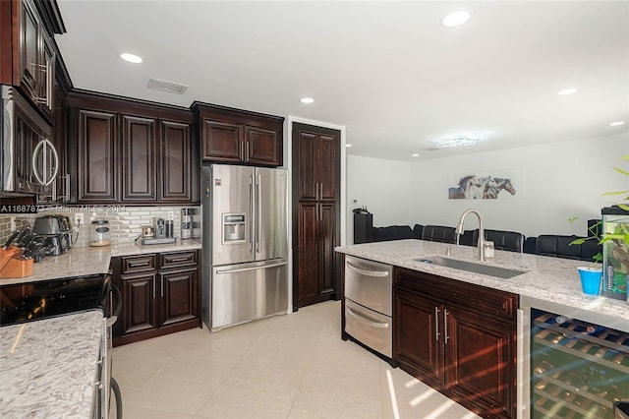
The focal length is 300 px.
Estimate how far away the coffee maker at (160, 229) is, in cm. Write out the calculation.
Edges: (159, 217), (160, 238)
Real span ~ 23.6 cm
Apparent span = sqrt((160 - 159)**2 + (238 - 217)**2) = 21 px
Depth = focal length * real span / apparent span = 300 * 23.6 / 21 = 337.1 cm
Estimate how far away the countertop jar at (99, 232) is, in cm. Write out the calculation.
Edges: (99, 218), (99, 246)
Real span ~ 29.9 cm
Apparent span = 246 - 218 = 28 px
Depth = focal length * real span / apparent span = 300 * 29.9 / 28 = 320.4 cm
